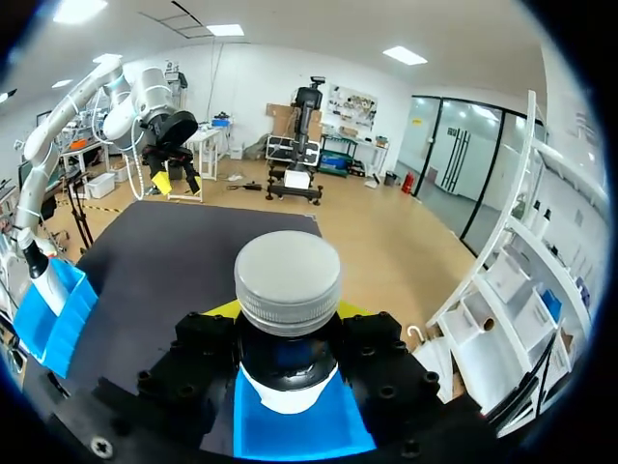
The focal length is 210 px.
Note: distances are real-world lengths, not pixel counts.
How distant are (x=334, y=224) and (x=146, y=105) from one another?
2.096 metres

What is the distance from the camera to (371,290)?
1.488 metres

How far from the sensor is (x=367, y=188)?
3543mm

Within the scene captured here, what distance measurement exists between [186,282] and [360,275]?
1483mm

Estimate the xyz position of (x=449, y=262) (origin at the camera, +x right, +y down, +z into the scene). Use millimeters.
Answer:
(1847, 441, 1961)

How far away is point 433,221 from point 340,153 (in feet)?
7.512

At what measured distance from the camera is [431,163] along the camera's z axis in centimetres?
340.9

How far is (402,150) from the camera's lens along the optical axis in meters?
4.296

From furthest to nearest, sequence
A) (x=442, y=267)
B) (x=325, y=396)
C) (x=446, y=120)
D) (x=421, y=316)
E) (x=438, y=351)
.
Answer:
(x=446, y=120) → (x=442, y=267) → (x=421, y=316) → (x=438, y=351) → (x=325, y=396)

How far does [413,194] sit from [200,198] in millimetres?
3983

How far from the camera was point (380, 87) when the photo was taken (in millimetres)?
3502

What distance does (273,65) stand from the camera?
3.103 metres

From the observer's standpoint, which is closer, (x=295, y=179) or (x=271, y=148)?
(x=295, y=179)

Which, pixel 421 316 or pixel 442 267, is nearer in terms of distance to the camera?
pixel 421 316

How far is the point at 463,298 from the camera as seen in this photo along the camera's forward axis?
3.037 ft

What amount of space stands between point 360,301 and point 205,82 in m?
4.479

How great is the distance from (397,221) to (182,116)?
279.6 centimetres

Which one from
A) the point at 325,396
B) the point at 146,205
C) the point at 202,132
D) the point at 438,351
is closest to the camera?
the point at 325,396

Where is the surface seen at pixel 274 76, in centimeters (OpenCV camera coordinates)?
(-45.8, -295.9, 324.0)

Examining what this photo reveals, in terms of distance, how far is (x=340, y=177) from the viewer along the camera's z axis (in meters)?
3.777

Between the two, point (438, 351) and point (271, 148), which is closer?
point (438, 351)

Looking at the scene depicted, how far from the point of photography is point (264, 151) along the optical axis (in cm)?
380.8

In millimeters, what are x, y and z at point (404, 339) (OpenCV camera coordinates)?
(719, 769, 1091)
